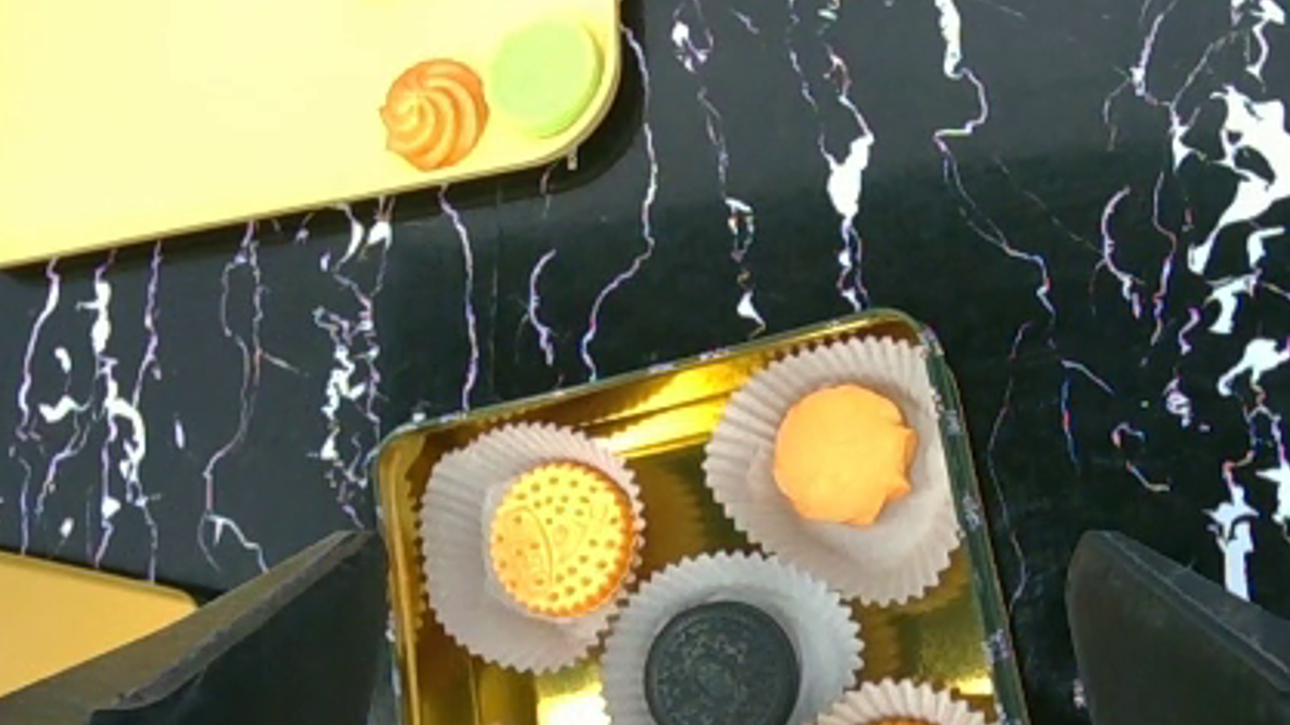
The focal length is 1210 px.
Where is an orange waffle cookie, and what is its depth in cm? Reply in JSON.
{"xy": [563, 526], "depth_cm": 37.8}
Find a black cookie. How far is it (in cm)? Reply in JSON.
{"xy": [720, 671], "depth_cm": 35.3}
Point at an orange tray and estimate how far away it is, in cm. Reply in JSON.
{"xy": [174, 72], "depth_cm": 48.5}
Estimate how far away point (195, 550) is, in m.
0.439
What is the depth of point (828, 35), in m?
0.405
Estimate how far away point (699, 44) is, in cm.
41.9
